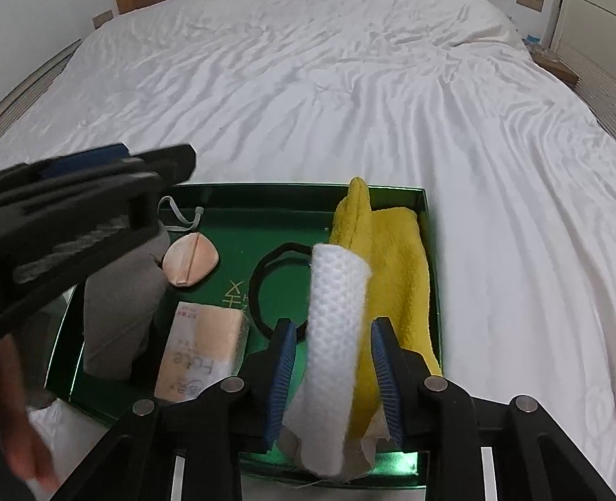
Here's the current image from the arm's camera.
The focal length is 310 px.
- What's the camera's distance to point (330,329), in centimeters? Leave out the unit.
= 11.8
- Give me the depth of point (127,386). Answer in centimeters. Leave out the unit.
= 17.9
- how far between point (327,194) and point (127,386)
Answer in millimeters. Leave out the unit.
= 210
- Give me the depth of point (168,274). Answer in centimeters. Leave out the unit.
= 22.5
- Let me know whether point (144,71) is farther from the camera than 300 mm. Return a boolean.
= true
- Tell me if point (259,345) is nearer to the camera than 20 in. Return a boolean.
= true
